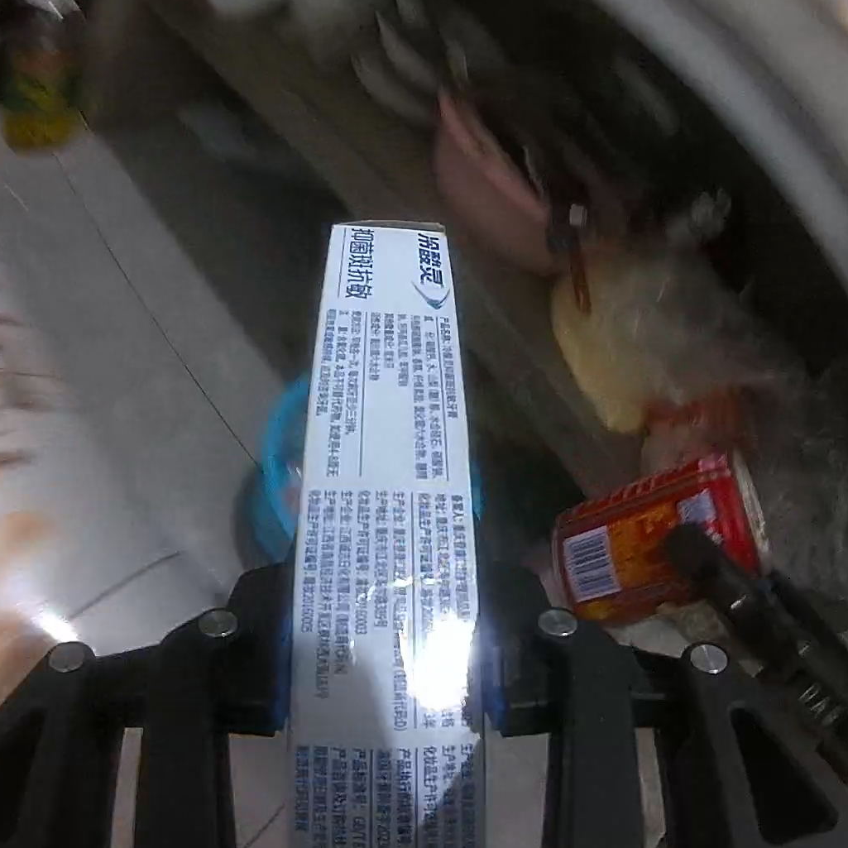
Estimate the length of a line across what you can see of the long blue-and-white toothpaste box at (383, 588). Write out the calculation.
Actual size ≈ 3.3 cm
Opposite edges: (293, 590), (477, 586)
Apparent size = √((477 − 293)² + (590 − 586)²) = 184 px
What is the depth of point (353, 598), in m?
0.085
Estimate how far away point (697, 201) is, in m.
0.614
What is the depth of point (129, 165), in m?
0.793
